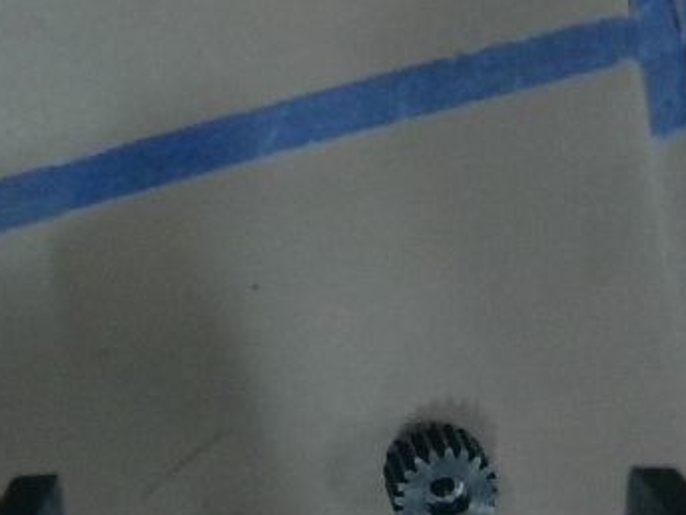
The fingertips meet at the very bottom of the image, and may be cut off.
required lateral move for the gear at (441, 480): Right
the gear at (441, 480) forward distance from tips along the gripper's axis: 2.9 centimetres
